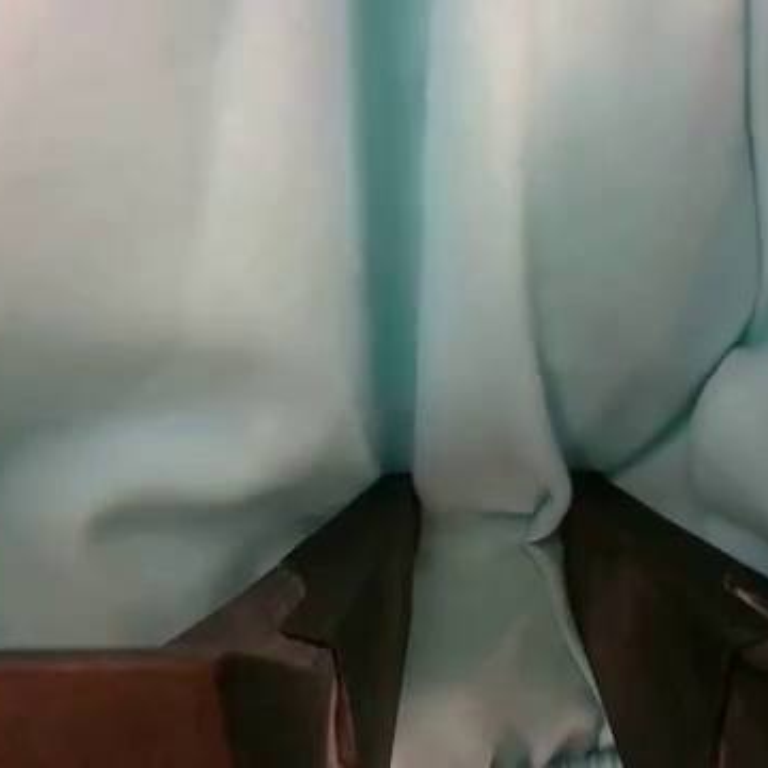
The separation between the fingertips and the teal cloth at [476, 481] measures 1.1 centimeters.
